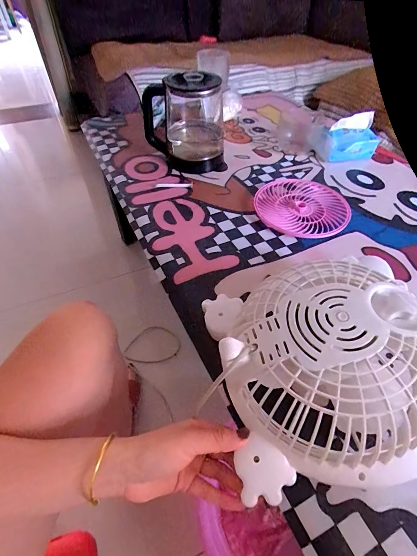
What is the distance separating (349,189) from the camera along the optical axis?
643 millimetres

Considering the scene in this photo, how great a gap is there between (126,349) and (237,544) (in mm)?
515

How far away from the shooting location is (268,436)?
0.28 metres

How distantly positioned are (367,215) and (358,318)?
1.284 feet

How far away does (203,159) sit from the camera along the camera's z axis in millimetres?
661

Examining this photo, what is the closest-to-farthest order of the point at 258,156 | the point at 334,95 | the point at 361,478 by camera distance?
the point at 361,478
the point at 258,156
the point at 334,95

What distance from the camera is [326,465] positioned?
0.26 meters

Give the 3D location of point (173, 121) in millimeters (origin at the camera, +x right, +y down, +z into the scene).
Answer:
(-80, -364, 672)

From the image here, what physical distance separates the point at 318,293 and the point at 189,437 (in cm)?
18.4

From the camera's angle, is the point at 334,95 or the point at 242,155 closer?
the point at 242,155

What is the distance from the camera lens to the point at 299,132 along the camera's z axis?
0.70 m

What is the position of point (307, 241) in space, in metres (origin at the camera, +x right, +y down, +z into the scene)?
(0.176, -0.065, 0.514)

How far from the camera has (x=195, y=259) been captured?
19.36 inches

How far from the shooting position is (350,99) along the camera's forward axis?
1.36 m

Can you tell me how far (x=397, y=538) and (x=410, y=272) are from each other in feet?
1.18

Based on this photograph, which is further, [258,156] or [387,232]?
[258,156]

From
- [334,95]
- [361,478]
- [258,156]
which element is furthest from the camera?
[334,95]

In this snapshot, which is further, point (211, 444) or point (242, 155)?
point (242, 155)

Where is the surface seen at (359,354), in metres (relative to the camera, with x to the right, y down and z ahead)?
(0.121, 0.062, 0.232)

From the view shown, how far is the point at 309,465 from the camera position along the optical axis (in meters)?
0.27

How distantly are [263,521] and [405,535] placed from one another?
416mm

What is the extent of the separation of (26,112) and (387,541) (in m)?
2.40

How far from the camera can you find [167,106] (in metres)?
0.61
